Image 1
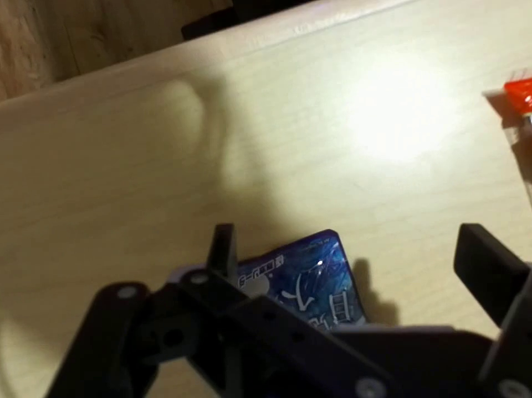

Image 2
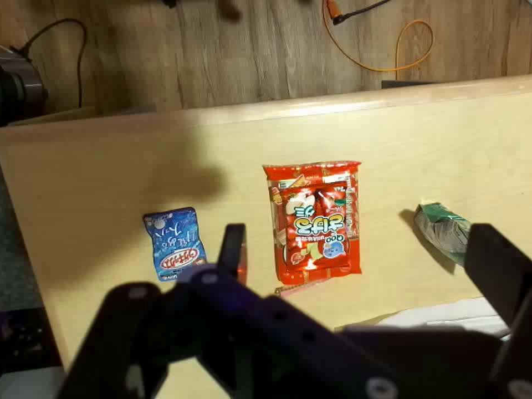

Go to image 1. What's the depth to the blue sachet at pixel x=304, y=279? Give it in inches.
10.0
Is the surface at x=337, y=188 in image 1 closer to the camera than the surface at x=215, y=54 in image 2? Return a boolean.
True
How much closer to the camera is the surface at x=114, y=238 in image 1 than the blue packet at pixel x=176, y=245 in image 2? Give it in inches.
15.5
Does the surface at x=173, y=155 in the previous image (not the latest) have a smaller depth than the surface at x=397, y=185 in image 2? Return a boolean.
True
